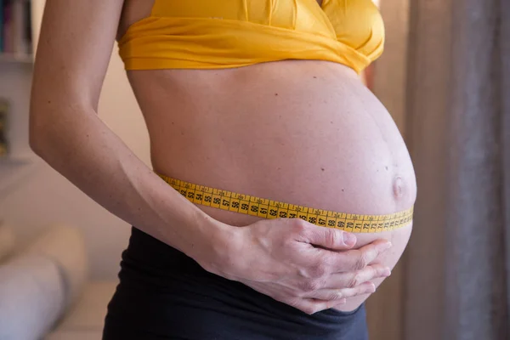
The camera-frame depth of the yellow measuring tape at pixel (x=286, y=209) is 0.80 m.
